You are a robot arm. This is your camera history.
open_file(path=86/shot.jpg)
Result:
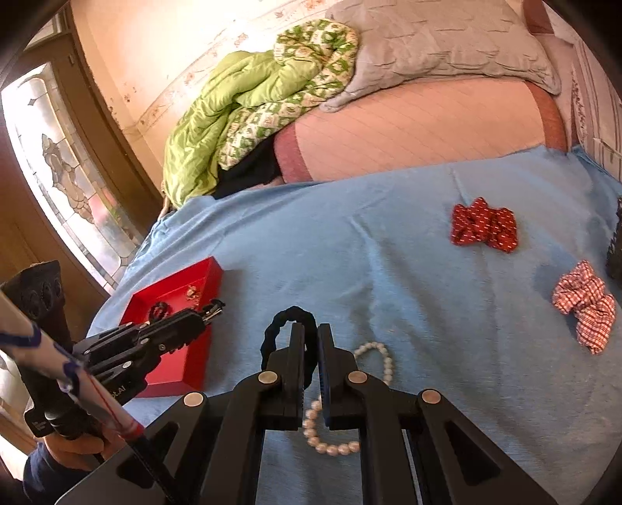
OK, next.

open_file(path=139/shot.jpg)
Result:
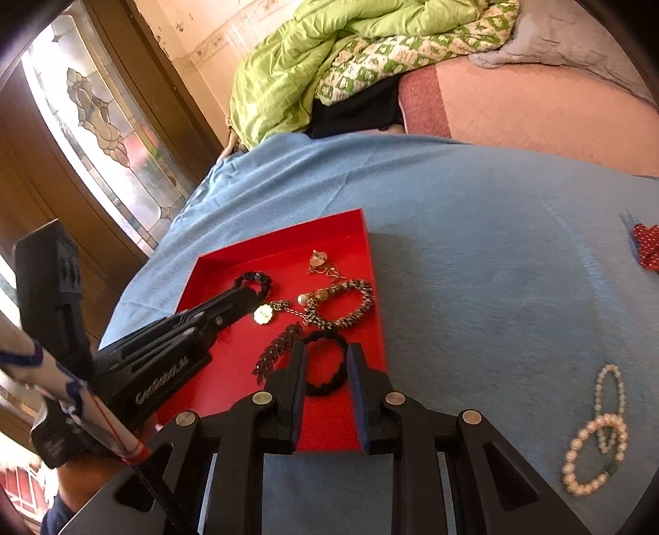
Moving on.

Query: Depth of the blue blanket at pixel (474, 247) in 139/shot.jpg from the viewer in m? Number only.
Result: 0.228
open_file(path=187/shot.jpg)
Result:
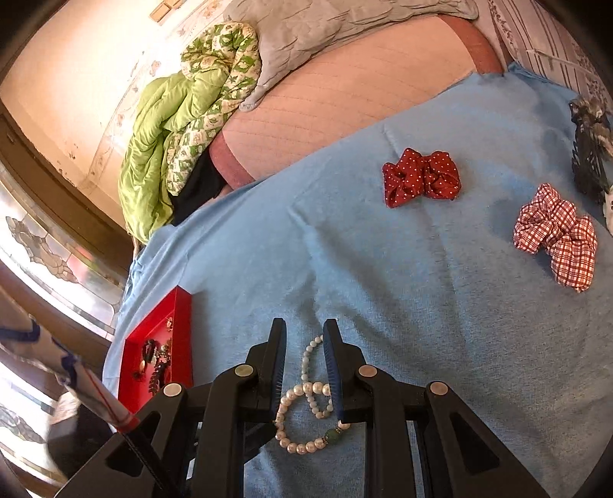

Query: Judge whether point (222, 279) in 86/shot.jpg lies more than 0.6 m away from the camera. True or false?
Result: False
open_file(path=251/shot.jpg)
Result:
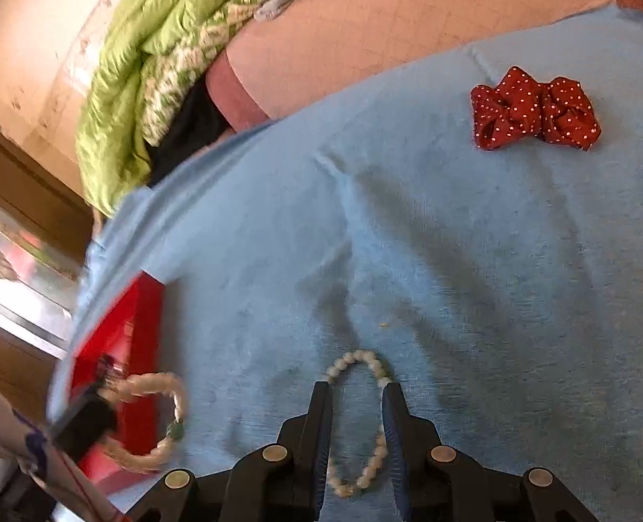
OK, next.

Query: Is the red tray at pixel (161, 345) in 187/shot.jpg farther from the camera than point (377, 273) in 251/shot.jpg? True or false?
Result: True
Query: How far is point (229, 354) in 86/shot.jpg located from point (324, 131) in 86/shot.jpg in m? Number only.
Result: 0.509
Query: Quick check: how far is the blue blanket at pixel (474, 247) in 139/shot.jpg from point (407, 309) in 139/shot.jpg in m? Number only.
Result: 0.102
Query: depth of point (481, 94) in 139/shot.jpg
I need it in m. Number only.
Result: 0.307
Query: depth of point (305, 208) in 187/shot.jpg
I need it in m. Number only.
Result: 0.346
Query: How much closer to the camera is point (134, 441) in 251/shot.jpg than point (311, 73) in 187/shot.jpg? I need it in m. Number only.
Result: 0.183
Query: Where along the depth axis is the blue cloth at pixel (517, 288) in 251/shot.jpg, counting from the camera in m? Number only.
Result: 0.130
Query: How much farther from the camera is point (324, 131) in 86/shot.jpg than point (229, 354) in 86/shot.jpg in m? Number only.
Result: 0.235
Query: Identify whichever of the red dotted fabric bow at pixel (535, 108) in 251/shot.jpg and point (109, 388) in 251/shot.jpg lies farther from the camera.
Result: red dotted fabric bow at pixel (535, 108) in 251/shot.jpg
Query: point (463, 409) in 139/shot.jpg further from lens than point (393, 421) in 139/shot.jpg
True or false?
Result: True
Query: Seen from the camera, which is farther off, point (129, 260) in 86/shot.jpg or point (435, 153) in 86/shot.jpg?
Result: point (129, 260) in 86/shot.jpg
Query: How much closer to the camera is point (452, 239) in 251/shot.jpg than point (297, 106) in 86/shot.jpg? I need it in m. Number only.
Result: 0.324
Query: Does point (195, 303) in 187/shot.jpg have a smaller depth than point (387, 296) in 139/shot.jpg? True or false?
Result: False
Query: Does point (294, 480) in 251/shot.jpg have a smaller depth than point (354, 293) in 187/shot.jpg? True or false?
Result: True
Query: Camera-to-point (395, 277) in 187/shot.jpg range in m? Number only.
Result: 0.200
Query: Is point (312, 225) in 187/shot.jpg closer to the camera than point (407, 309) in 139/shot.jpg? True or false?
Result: False
